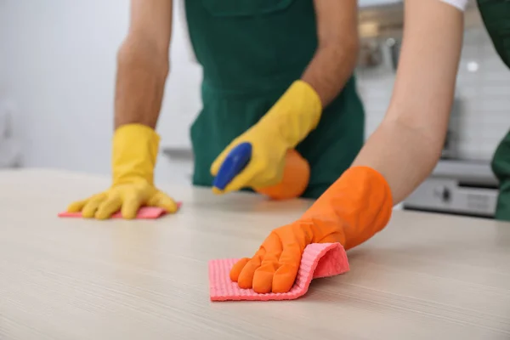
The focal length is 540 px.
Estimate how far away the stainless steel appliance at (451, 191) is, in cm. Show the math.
Edge pixels: (403, 201), (495, 211)
Physical size ≈ 37.5 cm
Apparent size = √((495 - 403)² + (211 - 201)²) = 93 px
Distance from the camera = focal length · physical size / apparent size = 540 · 37.5 / 93 = 217.7 cm
